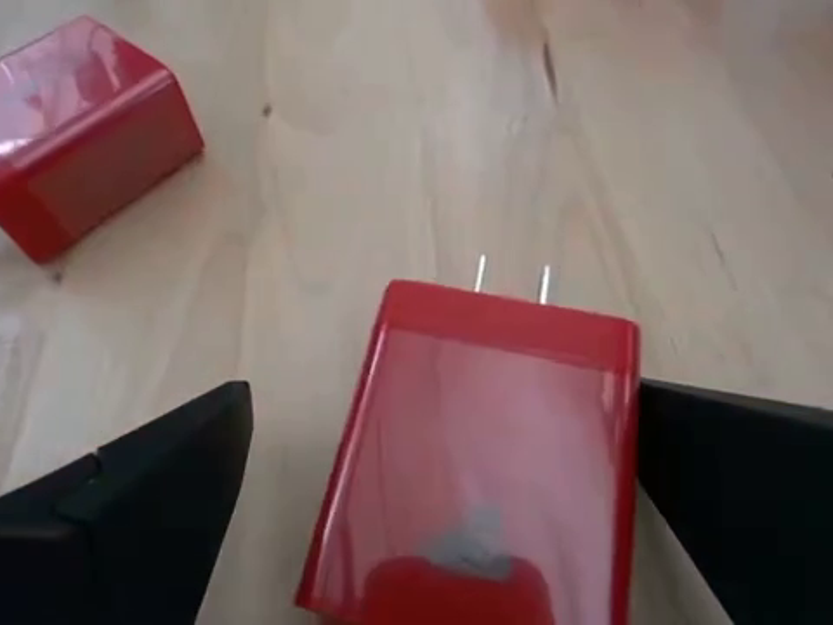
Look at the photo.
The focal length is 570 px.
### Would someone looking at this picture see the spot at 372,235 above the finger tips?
yes

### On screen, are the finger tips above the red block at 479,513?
yes

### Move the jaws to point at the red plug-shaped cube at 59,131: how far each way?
88 mm to the left, 49 mm up

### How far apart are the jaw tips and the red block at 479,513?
30 mm

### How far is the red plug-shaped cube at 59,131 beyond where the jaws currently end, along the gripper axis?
42 mm

